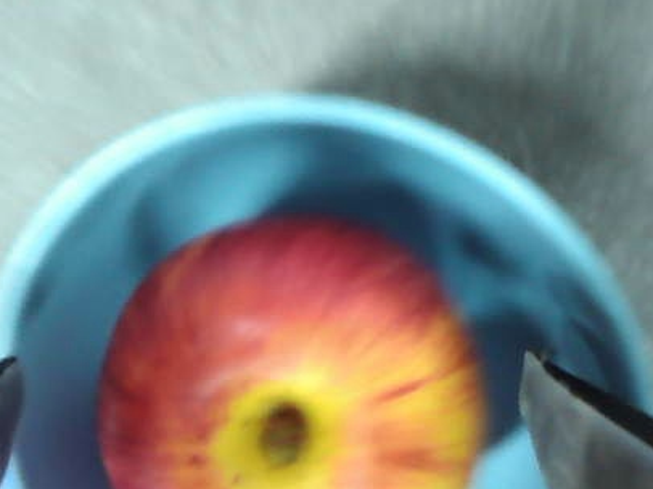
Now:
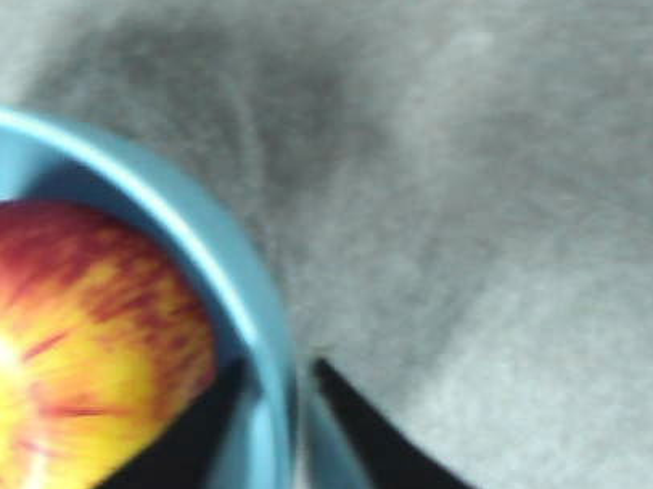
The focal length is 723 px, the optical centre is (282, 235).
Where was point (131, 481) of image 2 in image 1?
on the gripper
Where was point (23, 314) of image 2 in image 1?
[382, 358]
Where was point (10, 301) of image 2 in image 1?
[371, 342]
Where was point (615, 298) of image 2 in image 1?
out of view
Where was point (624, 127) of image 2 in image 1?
out of view
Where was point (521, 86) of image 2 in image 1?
out of view
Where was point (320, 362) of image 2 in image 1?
on the gripper
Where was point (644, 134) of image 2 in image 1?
out of view
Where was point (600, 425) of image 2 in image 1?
out of view
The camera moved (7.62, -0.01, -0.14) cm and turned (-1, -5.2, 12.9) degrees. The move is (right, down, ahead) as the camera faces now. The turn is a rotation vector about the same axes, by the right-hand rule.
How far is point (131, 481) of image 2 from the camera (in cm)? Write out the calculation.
Same point in image 1: it moves with the camera, so can't triangulate
Depth: about 8.6 cm
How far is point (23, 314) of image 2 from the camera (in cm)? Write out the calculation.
Same point in image 1: (382, 358)
Lens distortion: small
Without the rotation = (382, 358) rotated by (1, 5.2, -12.9) degrees = (473, 314)
Parallax in x = 473 - 23 = 450 px
Pixels from centre = 473 - 282 = 191 px
Depth = (focal length * move right - pixels from centre * move ahead) / parallax = (723 * 7.62 - 191 * (-0.14)) / 450 = (5509.26 - (-26.74)) / 450 = 5536 / 450 = 12.3 cm
